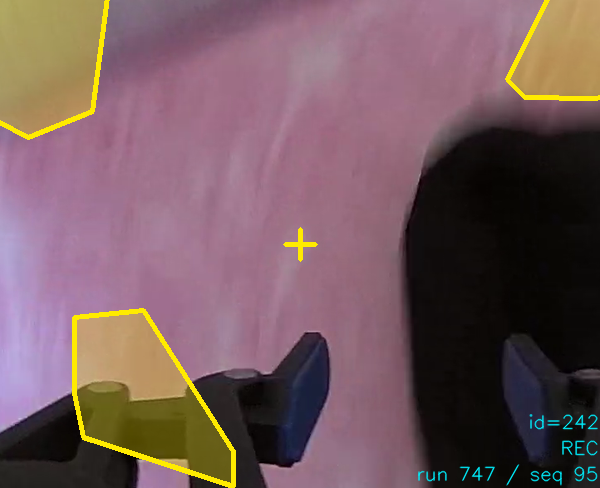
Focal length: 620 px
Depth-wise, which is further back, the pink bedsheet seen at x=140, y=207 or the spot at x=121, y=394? The pink bedsheet seen at x=140, y=207, by depth.
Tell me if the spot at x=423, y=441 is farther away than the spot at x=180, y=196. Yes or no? No.
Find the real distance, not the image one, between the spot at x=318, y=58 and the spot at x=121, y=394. roughly 34.7 cm
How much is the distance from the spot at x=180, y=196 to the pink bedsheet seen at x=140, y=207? approx 2.5 cm
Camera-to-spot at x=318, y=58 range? Approximately 41.2 cm.
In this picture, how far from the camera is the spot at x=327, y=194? The spot at x=327, y=194 sits about 35.5 cm away.
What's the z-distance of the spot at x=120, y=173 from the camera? Close to 38.0 cm.
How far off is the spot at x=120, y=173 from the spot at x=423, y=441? About 23.9 cm, straight-line.
